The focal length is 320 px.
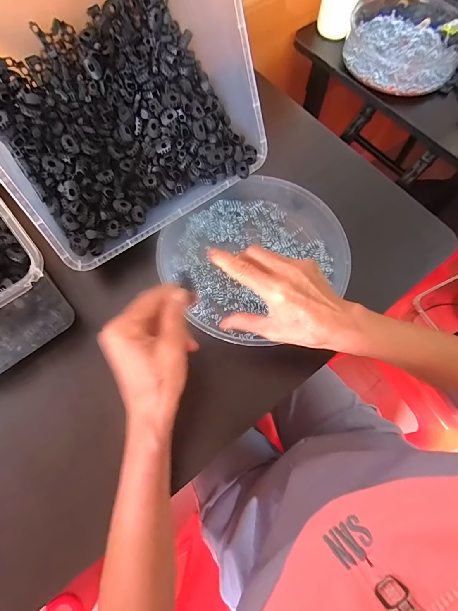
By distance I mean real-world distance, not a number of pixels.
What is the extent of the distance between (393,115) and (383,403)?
847 millimetres

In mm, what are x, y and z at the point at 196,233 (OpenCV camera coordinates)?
(-45, -99, 436)

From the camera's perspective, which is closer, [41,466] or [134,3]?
[41,466]

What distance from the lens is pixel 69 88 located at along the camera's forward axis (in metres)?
0.38

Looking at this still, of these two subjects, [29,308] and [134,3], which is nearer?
[29,308]

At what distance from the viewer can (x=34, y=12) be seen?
35.2 cm

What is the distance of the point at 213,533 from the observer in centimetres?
46.3

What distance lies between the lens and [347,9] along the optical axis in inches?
21.91

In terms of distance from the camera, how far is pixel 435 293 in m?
0.73

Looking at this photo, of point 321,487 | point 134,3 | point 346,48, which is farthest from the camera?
point 346,48

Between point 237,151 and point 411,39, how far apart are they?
0.45 m

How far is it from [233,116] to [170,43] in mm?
111

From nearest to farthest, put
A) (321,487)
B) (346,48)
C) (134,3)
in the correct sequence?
1. (321,487)
2. (134,3)
3. (346,48)

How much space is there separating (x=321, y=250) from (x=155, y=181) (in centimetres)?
23.7

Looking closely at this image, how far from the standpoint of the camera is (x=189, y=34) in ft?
1.28

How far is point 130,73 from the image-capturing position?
0.39 m

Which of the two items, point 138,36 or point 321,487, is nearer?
point 321,487

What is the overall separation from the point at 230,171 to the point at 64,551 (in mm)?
466

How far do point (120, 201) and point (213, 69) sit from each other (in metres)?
0.21

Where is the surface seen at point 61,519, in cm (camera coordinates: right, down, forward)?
(-17.5, 22.2, 33.1)

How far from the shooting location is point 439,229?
0.45 metres

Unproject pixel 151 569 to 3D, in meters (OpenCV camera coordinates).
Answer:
(-0.063, 0.213, 0.257)

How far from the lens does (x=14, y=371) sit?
1.295 ft
